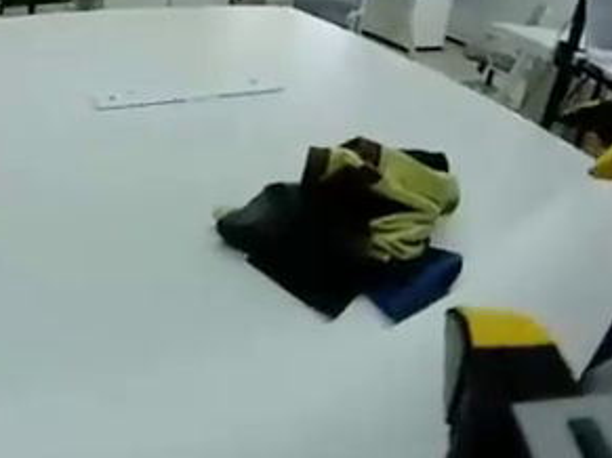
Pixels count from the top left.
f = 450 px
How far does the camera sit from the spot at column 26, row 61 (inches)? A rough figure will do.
About 23 in.
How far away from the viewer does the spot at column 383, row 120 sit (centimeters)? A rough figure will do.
About 65 cm.
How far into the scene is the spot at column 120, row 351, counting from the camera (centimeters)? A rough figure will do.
About 27 cm.
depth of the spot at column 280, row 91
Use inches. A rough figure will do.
About 27 in.
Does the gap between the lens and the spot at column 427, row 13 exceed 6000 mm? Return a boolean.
False
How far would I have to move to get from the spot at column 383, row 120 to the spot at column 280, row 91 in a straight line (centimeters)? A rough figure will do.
About 17 cm.
